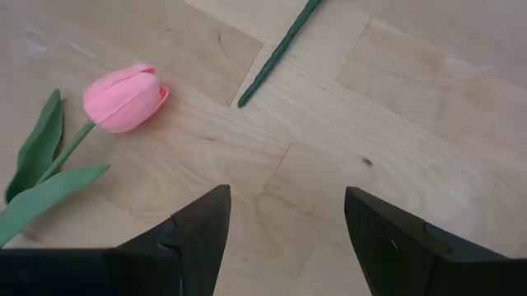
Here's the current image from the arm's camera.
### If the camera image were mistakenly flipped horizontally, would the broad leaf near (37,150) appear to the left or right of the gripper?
right

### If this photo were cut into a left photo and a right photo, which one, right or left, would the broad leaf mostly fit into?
left

